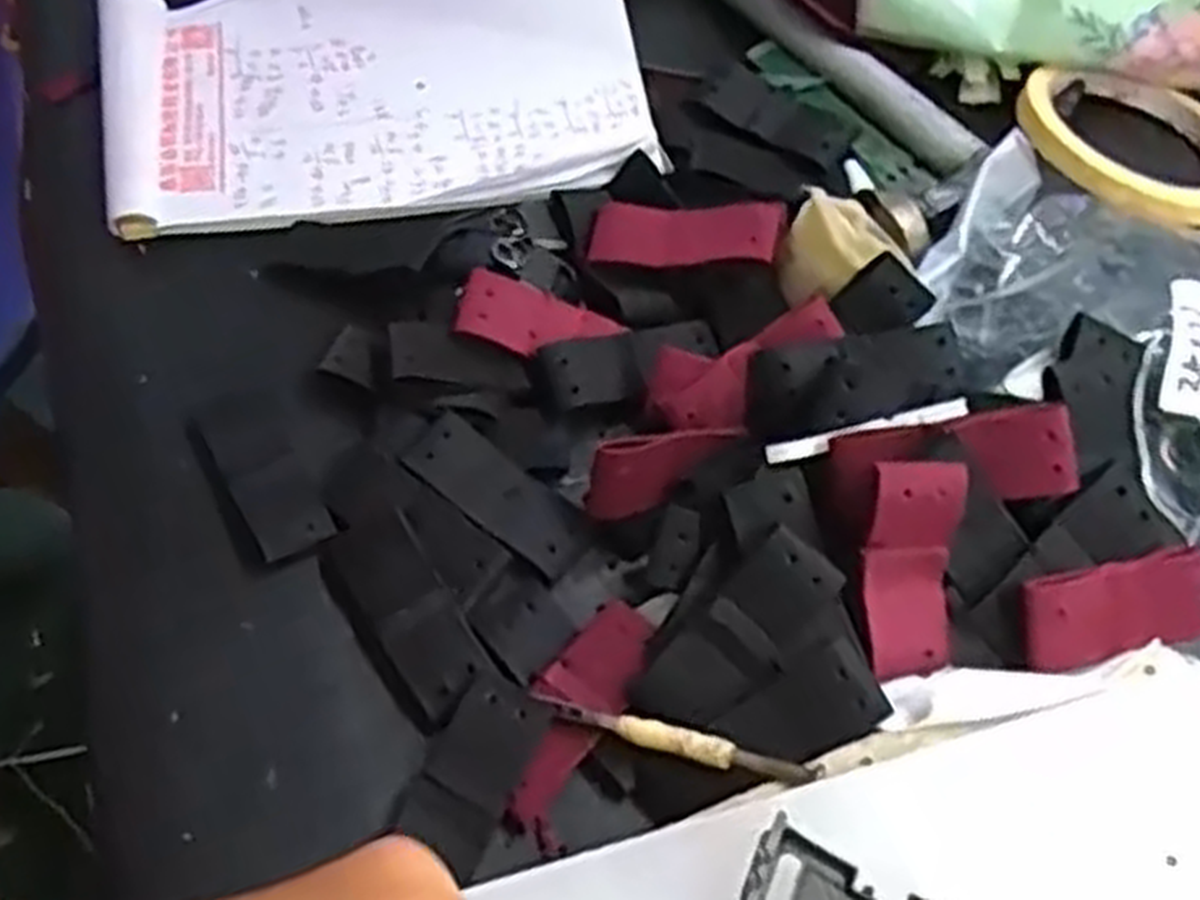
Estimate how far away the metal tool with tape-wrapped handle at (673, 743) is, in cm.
33.1
